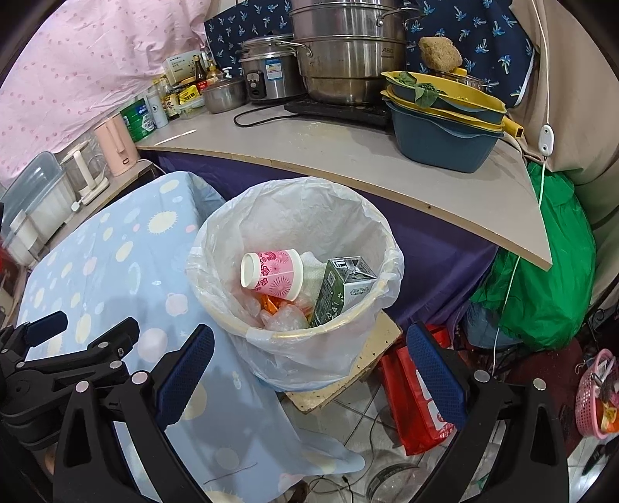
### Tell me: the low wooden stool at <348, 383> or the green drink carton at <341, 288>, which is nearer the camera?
the green drink carton

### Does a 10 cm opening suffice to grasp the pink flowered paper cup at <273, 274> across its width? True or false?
true

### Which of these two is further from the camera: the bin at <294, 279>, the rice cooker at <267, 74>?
the rice cooker

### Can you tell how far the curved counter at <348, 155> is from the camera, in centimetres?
38.8 cm

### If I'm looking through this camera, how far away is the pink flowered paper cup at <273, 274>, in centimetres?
33.7 cm

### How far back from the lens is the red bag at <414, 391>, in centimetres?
57.5 cm

